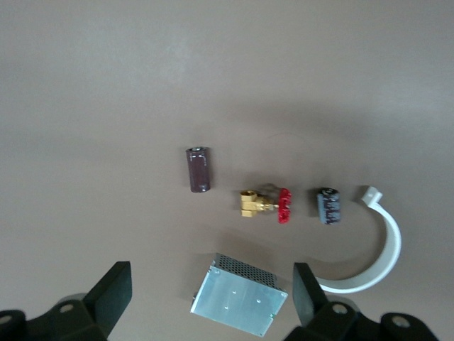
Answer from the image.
**Question:** If a tracker's offset is estimated x minus true x (rightward positive), and it put the estimate on the white curved clip at [367, 278] when the truth was the brown electrolytic capacitor at [197, 160], is the offset positive or negative?
**Answer:** positive

**Question:** To keep a napkin apart from the white curved clip at [367, 278], which side of the photo, right or left, should it be placed on?
**Answer:** left

**Question:** If I'm looking into the lens and want the brown electrolytic capacitor at [197, 160] moved next to the red handwheel at [284, 202], do I move it to my left or right?
**Answer:** left

**Question:** Which one could be packed into the other's tight-fitting case, the brown electrolytic capacitor at [197, 160] or the grey metal box at [240, 296]?
**Answer:** the brown electrolytic capacitor

**Question:** Which of the white curved clip at [367, 278] or the red handwheel at [284, 202] has the larger y coordinate if y increases upward in the image?
**Answer:** the red handwheel

